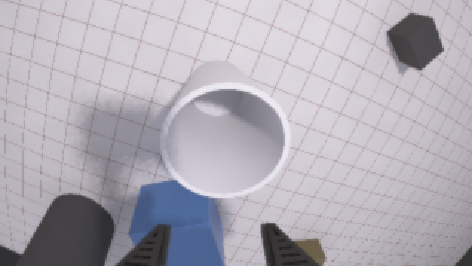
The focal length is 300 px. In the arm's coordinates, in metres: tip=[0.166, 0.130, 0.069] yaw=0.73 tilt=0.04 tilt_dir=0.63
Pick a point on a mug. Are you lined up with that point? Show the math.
Mug: pixel (64, 253)
Where the gripper would land: (209, 130)
Offset right in the image ≈ -0.119 m
Offset up in the image ≈ -0.084 m
Image right, in the arm's axes = (cos(yaw), sin(yaw)) = (cos(0.73), sin(0.73)) = (0.745, 0.667)
Image up, in the arm's axes = (-sin(yaw), cos(yaw)) = (-0.667, 0.745)
Move = offset right * image right + offset up * image up = -0.119 * (0.745, 0.667) + (-0.084) * (-0.667, 0.745) = (-0.033, -0.142) m
New position = tip + move = (0.166, 0.130) + (-0.033, -0.142) = (0.133, -0.012) m
Distance to move = sqrt((-0.033)^2 + (-0.142)^2) = 0.146 m
Lined up (within 0.02 m)? 0.146 >= 0.02, so no
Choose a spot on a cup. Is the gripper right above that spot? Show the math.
Cup: pixel (224, 134)
Where the gripper would land: (209, 130)
Offset right in the image ≈ 0.011 m
Offset up in the image ≈ -0.002 m
Image right, in the arm's axes = (cos(yaw), sin(yaw)) = (cos(0.73), sin(0.73)) = (0.745, 0.667)
Image up, in the arm's axes = (-sin(yaw), cos(yaw)) = (-0.667, 0.745)
Move = offset right * image right + offset up * image up = 0.011 * (0.745, 0.667) + (-0.002) * (-0.667, 0.745) = (0.010, 0.006) m
New position = tip + move = (0.166, 0.130) + (0.010, 0.006) = (0.176, 0.136) m
Distance to move = sqrt(0.010^2 + 0.006^2) = 0.012 m
Lined up (within 0.02 m)? 0.012 < 0.02, so yes
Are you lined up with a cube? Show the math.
Cube: pixel (186, 226)
Where the gripper would land: (209, 130)
Offset right in the image ≈ -0.019 m
Offset up in the image ≈ -0.059 m
Image right, in the arm's axes = (cos(yaw), sin(yaw)) = (cos(0.73), sin(0.73)) = (0.745, 0.667)
Image up, in the arm's axes = (-sin(yaw), cos(yaw)) = (-0.667, 0.745)
Move = offset right * image right + offset up * image up = -0.019 * (0.745, 0.667) + (-0.059) * (-0.667, 0.745) = (0.025, -0.057) m
New position = tip + move = (0.166, 0.130) + (0.025, -0.057) = (0.191, 0.073) m
Distance to move = sqrt(0.025^2 + (-0.057)^2) = 0.062 m
Lined up (within 0.02 m)? 0.062 >= 0.02, so no
